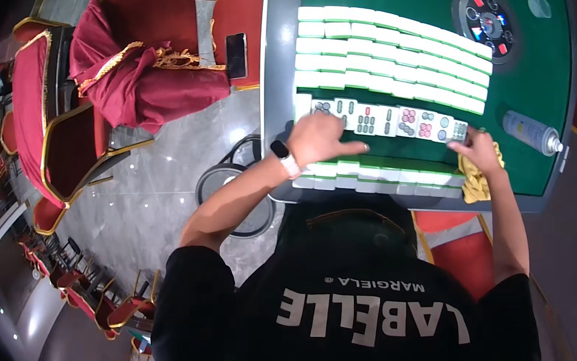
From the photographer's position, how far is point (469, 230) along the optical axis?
4.425 feet

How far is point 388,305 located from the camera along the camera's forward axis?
0.653 ft

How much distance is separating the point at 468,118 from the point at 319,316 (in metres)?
0.483

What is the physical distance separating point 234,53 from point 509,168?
0.922 m

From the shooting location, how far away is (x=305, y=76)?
35.3 cm

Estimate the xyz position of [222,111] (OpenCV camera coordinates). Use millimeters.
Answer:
(-390, -395, 1237)

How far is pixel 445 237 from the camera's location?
1.501 metres

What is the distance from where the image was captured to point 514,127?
12.45 inches

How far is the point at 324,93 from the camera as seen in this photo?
40.6 cm

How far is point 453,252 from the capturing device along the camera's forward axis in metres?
0.747

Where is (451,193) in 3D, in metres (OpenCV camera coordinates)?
(0.363, 0.027, 0.412)

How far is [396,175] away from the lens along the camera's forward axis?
0.412 meters

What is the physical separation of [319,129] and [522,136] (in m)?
0.491

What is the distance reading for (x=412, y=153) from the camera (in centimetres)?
45.1

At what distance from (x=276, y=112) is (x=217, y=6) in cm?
56.9

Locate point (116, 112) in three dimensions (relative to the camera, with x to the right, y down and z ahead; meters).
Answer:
(-0.412, -0.161, 0.405)

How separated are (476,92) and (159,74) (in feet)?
2.361

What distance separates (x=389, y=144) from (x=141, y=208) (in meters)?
1.982
